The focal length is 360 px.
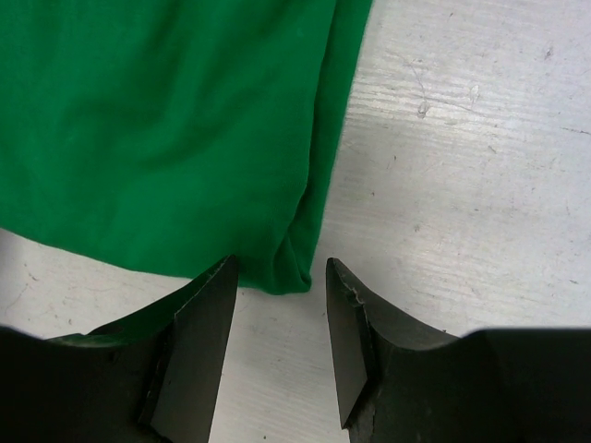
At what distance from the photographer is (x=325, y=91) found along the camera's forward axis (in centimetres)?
14.3

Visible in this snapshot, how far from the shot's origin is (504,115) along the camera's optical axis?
14.0 centimetres

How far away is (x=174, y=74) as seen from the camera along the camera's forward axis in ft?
0.47

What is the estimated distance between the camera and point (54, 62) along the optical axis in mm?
154

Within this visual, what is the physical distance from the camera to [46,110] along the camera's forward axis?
0.521ft

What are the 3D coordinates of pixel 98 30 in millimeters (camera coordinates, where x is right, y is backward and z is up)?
(-80, -146, 80)

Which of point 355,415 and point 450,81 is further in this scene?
point 450,81

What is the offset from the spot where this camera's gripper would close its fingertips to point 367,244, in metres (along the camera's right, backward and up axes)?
(0.038, -0.013, 0.009)

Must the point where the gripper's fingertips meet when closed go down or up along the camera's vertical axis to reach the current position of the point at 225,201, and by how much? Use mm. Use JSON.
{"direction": "up", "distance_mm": 27}

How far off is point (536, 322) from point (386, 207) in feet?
0.27

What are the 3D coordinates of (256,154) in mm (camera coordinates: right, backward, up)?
(-16, -143, 29)

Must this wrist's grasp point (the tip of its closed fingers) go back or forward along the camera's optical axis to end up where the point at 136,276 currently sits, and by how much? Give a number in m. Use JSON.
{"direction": "forward", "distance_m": 0.043}

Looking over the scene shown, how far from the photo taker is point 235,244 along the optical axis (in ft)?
0.51

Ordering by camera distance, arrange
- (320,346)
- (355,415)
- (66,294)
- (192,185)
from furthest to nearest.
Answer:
(66,294), (320,346), (192,185), (355,415)

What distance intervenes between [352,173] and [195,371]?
103 millimetres

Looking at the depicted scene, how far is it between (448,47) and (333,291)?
10.4cm

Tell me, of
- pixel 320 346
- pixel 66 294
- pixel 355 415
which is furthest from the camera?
pixel 66 294

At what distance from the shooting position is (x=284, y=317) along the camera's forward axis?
0.18 metres

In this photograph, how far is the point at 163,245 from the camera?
163 mm

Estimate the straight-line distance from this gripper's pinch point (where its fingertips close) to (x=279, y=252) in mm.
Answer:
9

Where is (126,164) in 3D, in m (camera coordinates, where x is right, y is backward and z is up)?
(-0.075, -0.159, 0.028)

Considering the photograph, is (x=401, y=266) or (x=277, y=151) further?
(x=401, y=266)

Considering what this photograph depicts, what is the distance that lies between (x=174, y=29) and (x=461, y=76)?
0.11 metres

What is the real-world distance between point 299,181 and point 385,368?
0.09m

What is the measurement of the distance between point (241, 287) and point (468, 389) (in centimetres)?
14.3

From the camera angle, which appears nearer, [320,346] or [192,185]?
[192,185]

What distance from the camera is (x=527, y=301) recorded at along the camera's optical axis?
153 millimetres
